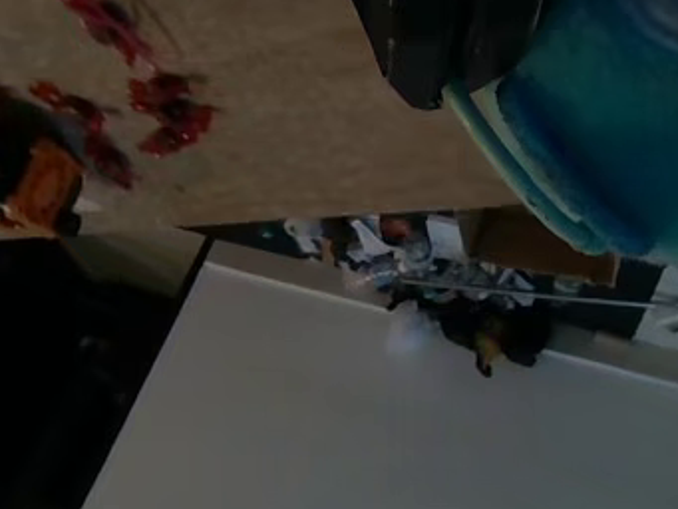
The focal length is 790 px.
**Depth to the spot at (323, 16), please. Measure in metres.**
0.352 m

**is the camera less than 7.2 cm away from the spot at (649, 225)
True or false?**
false

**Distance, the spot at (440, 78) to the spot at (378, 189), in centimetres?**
37.2 cm

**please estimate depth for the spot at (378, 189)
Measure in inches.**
18.4 in

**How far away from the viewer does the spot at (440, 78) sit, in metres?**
0.095 m

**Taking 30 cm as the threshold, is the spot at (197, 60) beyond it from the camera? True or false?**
true

